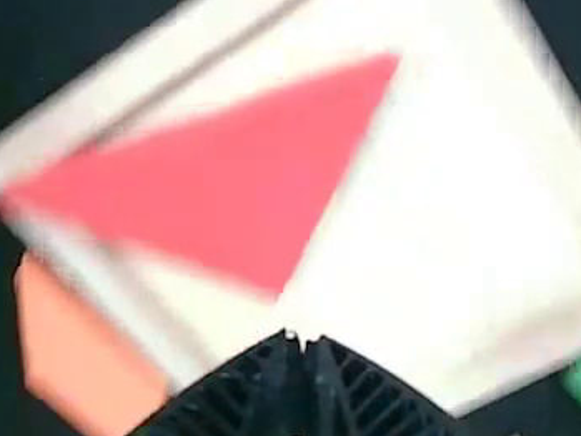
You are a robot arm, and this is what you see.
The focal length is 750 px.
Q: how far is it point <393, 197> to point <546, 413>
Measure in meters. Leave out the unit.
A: 0.085
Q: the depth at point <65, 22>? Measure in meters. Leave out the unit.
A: 0.180
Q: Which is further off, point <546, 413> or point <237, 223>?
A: point <546, 413>
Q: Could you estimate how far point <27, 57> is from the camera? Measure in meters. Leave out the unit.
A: 0.184
